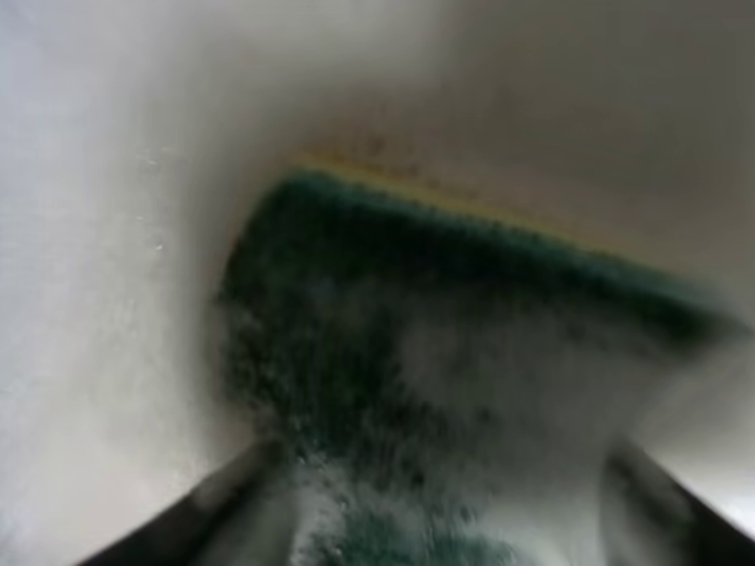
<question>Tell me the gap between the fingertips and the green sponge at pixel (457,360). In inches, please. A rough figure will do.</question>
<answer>1</answer>
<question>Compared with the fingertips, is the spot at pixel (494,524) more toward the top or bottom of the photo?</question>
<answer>bottom</answer>
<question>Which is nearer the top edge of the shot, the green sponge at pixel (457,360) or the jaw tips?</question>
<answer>the green sponge at pixel (457,360)</answer>
